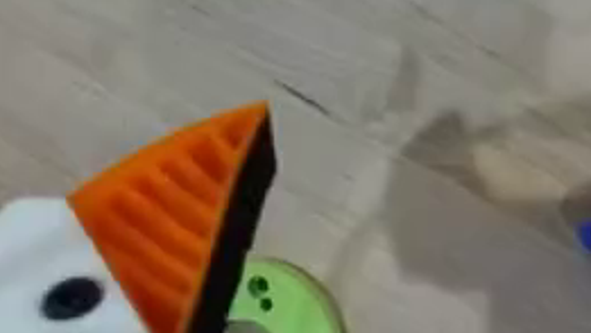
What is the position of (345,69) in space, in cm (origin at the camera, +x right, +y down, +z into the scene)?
(2.4, -4.7, 40.3)

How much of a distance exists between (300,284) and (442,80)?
0.115 meters

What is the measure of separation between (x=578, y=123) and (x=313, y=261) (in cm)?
14.2

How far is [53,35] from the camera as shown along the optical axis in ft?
1.452

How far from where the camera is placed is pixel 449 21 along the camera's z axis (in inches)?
15.29

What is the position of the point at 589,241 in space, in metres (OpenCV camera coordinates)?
(0.129, 0.034, 0.355)

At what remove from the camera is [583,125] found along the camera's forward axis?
1.221ft

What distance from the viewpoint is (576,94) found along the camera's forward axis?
0.373 metres

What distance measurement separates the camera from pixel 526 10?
14.91 inches

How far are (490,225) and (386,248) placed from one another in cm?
5.1

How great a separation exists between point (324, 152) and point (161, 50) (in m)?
0.098

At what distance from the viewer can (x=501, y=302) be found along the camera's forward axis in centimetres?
38.4

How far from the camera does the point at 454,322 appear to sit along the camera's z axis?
0.390 m

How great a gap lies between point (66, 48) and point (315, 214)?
15.3 cm

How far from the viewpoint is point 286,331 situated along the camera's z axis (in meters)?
0.391

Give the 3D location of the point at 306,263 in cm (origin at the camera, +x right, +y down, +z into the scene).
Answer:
(0.7, 4.6, 40.9)

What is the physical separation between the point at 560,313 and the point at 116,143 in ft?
0.758

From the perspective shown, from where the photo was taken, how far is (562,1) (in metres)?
0.374
